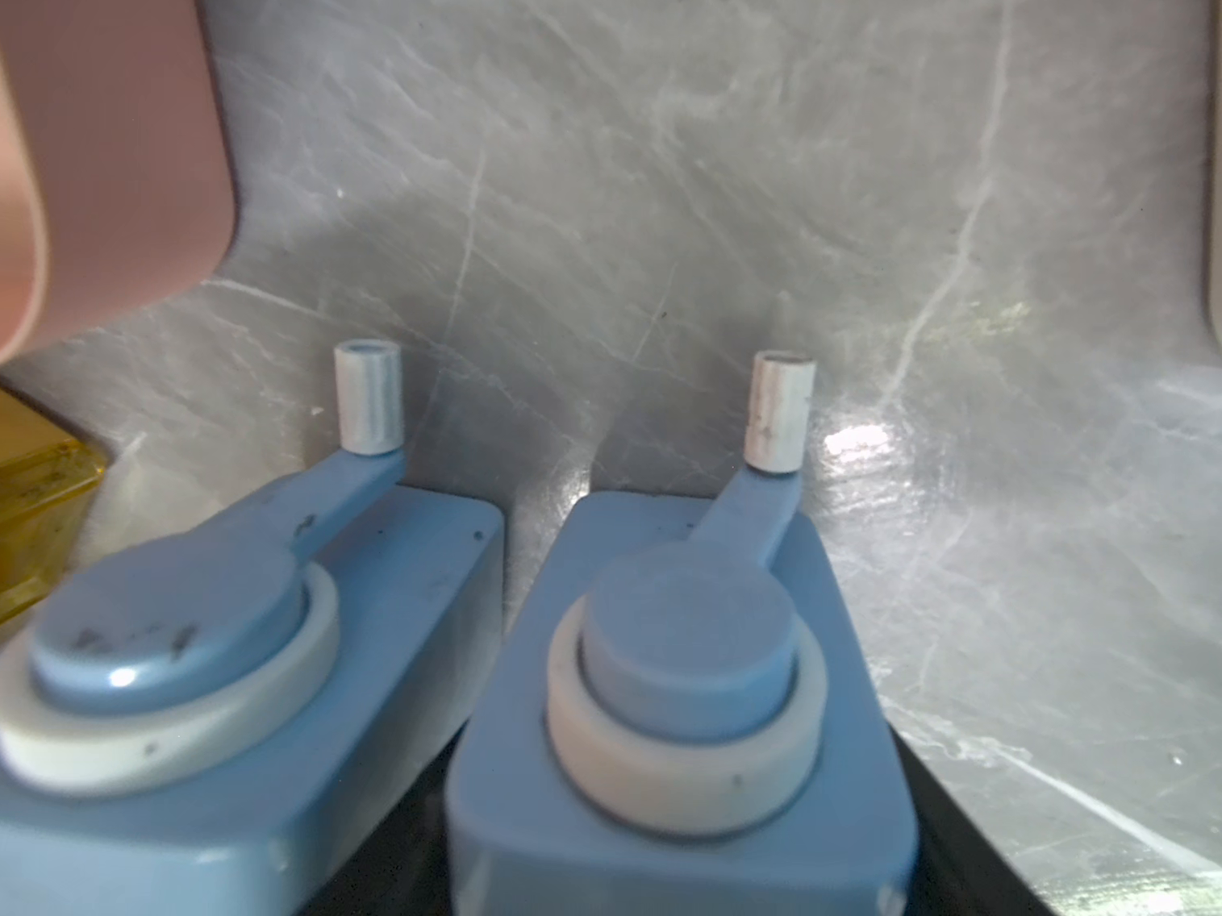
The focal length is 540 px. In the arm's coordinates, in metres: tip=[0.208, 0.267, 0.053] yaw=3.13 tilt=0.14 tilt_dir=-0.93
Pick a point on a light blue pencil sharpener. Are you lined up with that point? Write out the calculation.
Light blue pencil sharpener: at (173, 752)
Going straight down, the gripper lands at: (695, 577)
Offset right in the image ≈ -0.056 m
Offset up in the image ≈ 0.025 m (measured parallel to the ground, though from here the point appears below the landing spot)
Image right, in the arm's axes = (cos(yaw), sin(yaw)) = (cos(3.13), sin(3.13)) = (-1.000, 0.012)
Image up, in the arm's axes = (-sin(yaw), cos(yaw)) = (-0.012, -1.000)
Move = offset right × image right + offset up × image up = -0.056 × (-1.000, 0.012) + 0.025 × (-0.012, -1.000) = (0.056, -0.026) m
New position = tip + move = (0.208, 0.267) + (0.056, -0.026) = (0.264, 0.241) m
Length of the move = √(0.056² + (-0.026)²) = 0.062 m
Lined up (within 0.02 m)? 0.062 ≥ 0.02, so no
